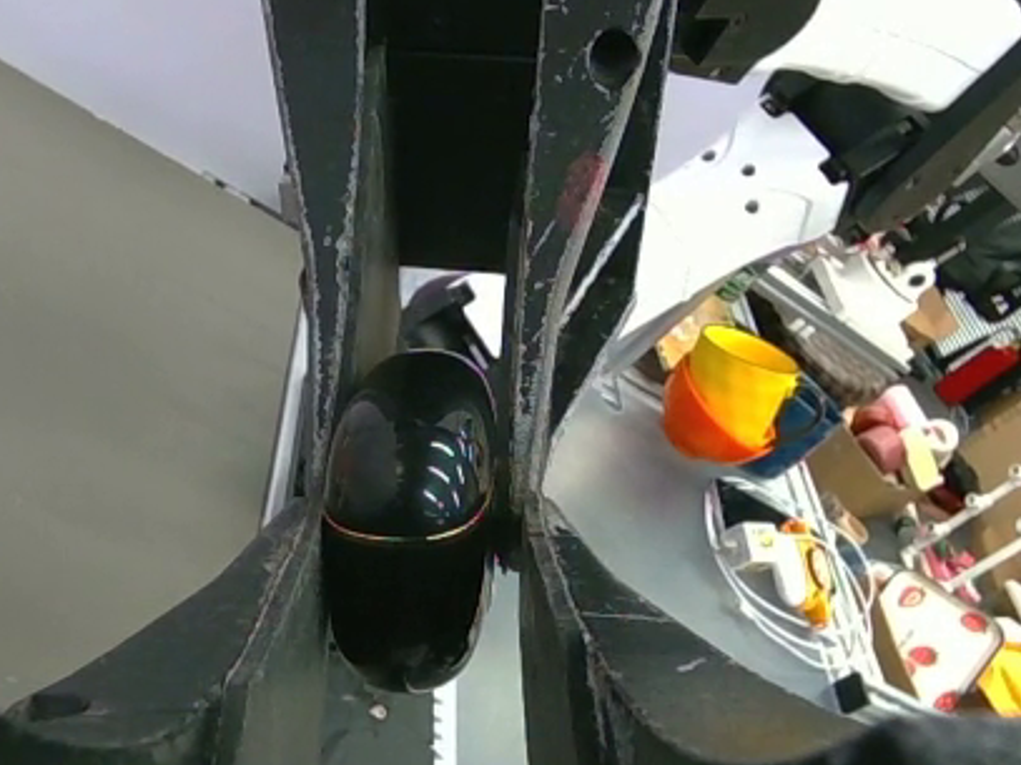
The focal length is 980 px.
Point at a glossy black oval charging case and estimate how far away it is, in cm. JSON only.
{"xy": [407, 527], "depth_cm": 12.8}
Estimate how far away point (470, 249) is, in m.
0.204
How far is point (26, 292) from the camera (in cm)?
54.2
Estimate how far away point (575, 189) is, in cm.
15.2
